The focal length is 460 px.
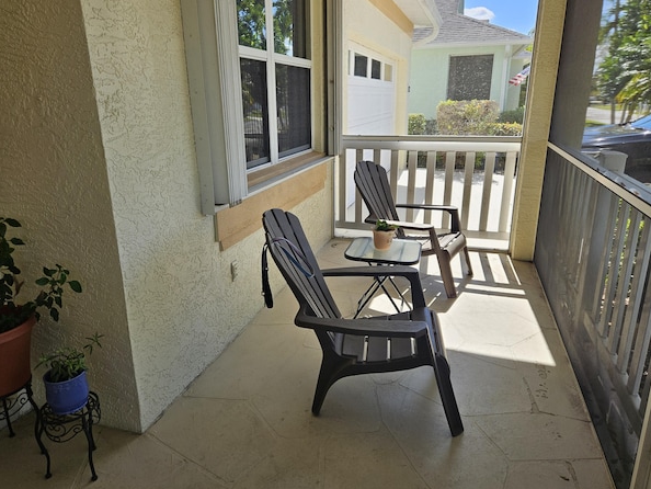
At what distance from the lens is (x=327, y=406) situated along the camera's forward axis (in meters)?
2.16

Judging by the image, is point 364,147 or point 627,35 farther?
point 364,147

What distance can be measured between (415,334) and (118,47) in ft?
5.05

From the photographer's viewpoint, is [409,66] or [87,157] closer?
[87,157]

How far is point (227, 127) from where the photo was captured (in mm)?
2170

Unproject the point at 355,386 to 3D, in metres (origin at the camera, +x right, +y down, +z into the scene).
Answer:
(0.15, 0.72, 2.31)

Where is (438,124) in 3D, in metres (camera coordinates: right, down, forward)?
(2.15, -2.27, 8.70)

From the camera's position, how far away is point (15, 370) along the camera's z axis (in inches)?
66.3

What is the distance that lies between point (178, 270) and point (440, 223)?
10.2 feet

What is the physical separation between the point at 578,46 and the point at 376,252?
191cm

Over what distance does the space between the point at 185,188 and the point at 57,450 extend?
4.04 feet

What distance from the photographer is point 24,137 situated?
171 cm

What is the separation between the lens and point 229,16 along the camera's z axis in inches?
80.8

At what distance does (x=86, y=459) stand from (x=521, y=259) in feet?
11.8

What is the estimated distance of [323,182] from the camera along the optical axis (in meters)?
4.20

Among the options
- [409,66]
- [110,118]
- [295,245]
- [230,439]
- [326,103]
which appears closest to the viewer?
[110,118]

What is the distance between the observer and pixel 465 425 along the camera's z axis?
2.02m

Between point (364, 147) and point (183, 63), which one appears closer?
point (183, 63)

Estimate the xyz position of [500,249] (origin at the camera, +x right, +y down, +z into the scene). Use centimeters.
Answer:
(165, 5, 432)

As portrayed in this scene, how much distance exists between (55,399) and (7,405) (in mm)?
588

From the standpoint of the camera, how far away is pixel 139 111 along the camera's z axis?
1788 millimetres

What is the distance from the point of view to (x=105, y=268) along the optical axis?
1.78 m

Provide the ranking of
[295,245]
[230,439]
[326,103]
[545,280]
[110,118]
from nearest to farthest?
[110,118] < [230,439] < [295,245] < [545,280] < [326,103]
